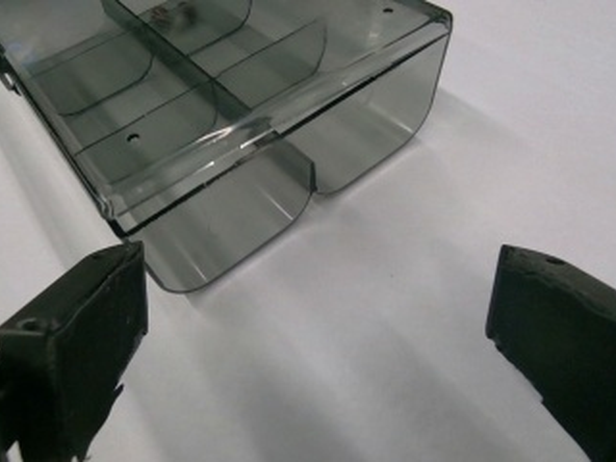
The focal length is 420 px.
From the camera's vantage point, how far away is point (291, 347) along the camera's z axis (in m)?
0.128

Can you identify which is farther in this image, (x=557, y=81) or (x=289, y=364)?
(x=557, y=81)

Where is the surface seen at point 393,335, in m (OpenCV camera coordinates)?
(0.026, 0.032, 0.129)

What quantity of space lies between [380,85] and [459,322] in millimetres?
76

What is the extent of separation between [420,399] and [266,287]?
57mm

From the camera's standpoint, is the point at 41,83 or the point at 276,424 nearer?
the point at 276,424

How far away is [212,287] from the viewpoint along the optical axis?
140mm

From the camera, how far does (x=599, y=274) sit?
0.451 feet

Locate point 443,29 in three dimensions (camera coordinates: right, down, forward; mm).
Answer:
(43, -65, 137)

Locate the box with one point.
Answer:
(235,106)

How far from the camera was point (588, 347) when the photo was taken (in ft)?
0.231

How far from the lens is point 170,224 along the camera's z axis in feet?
0.349

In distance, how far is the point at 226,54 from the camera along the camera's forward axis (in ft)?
0.696

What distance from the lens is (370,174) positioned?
16.5 centimetres

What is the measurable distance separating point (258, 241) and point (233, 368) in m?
0.043

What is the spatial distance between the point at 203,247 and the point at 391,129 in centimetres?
8.1

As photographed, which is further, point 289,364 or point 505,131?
point 505,131

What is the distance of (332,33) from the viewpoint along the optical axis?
184 mm
